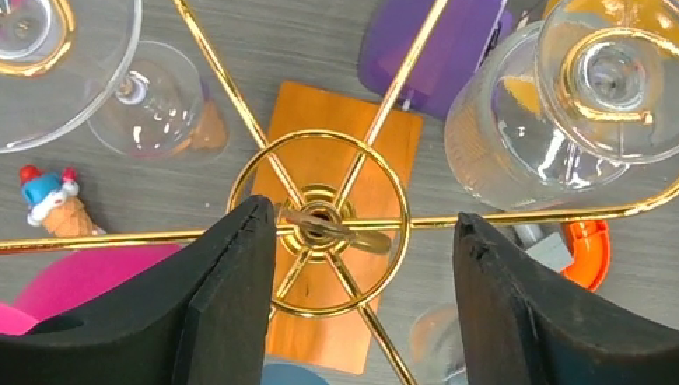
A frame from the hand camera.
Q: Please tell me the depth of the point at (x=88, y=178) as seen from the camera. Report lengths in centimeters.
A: It's about 50.0 centimeters away.
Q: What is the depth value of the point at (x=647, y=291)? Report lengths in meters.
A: It's roughly 0.519 meters from the lens.
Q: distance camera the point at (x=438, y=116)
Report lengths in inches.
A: Close to 20.1 inches.
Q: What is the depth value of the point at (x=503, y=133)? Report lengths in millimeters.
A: The point at (x=503, y=133) sits about 209 millimeters away.
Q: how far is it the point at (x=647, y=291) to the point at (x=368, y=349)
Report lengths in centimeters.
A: Close to 24.9 centimeters.
